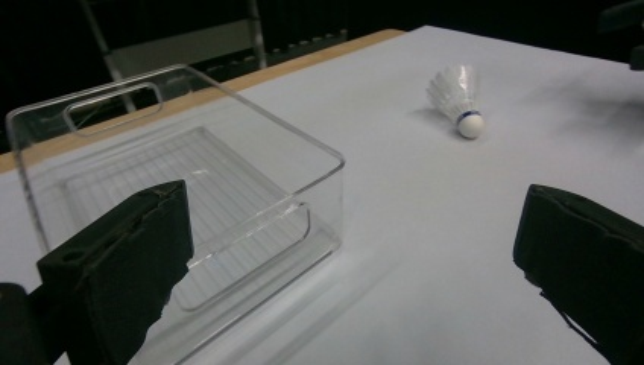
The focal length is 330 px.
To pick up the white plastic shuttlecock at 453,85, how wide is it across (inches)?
Maybe 1.8 inches.
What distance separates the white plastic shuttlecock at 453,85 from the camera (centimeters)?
I'd estimate 36.7 centimeters.
